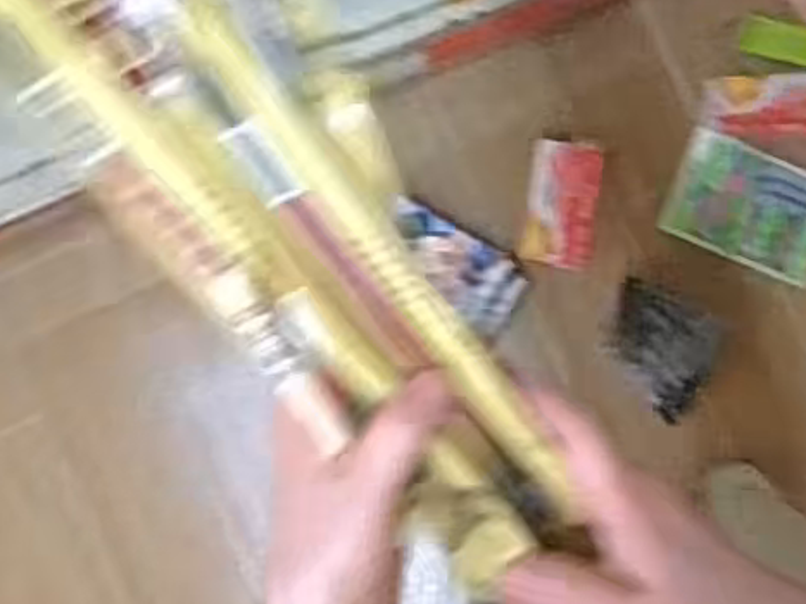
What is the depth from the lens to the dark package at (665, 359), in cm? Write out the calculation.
Edges: (611, 311), (711, 384)
Physical size parallel to the image plane ≈ 15.6 cm
Apparent size = √((711 − 611)² + (384 − 311)²) = 124 px
Focal length ≈ 1100 px
Depth = focal length × physical size ÷ apparent size = 1100 × 15.6 ÷ 124 = 138.4 cm
